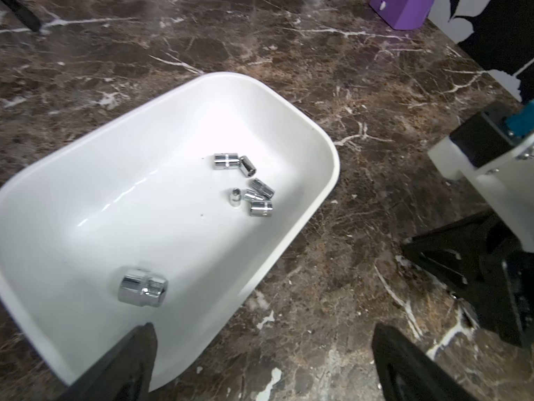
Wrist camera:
estimated width of the storage box = 164 mm
